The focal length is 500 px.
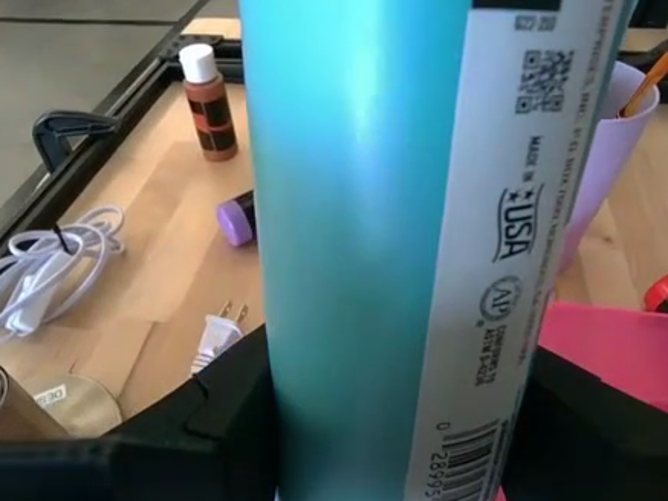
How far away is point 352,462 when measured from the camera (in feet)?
0.24

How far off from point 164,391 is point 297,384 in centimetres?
25.5

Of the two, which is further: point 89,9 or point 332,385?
point 89,9

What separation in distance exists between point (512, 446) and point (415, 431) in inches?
0.97

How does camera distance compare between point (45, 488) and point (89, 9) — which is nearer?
point (45, 488)

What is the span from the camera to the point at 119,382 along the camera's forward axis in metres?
0.30

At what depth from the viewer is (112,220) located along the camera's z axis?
390mm

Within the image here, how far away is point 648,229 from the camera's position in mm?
371

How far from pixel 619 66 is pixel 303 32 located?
0.29 metres

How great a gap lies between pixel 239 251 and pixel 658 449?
34.1 cm

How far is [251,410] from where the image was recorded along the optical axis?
0.07 meters

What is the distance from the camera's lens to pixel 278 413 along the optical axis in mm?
81

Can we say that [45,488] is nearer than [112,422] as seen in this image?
Yes

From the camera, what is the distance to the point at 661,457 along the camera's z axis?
0.167 feet

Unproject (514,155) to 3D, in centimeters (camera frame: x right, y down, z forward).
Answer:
(1.9, -1.0, 5.2)

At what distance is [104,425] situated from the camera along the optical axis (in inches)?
10.52

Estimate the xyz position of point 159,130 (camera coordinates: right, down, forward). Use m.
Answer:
(-0.177, -0.122, 0.501)
